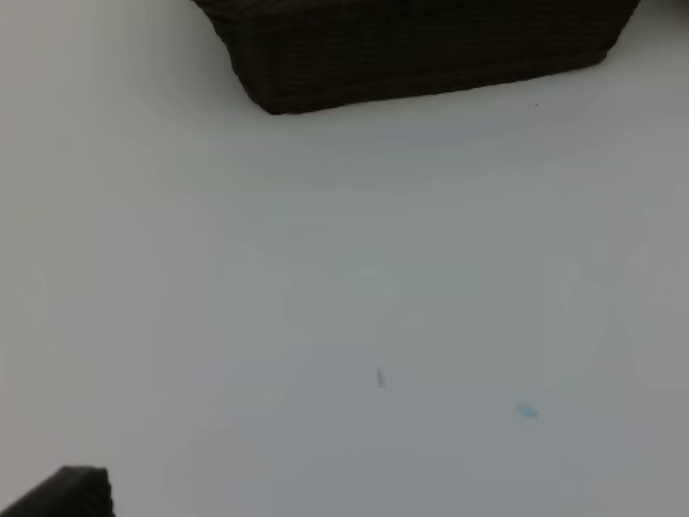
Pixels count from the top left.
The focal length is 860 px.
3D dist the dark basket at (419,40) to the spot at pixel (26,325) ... 10.5 in
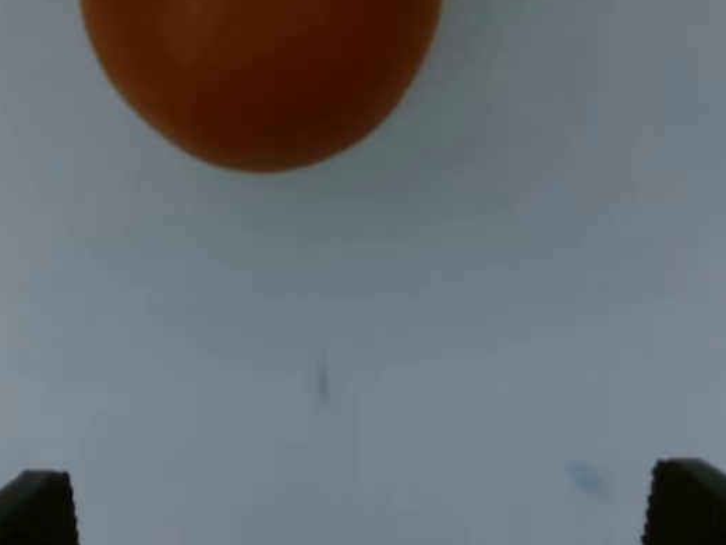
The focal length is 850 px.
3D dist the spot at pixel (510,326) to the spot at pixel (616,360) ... 1.2 in
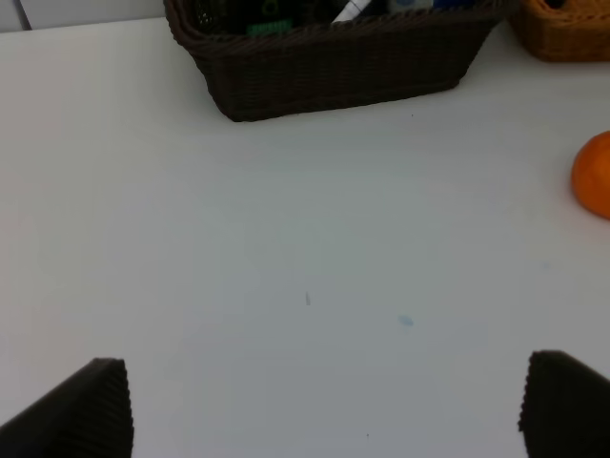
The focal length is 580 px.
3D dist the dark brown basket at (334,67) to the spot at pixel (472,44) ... 5.0 in
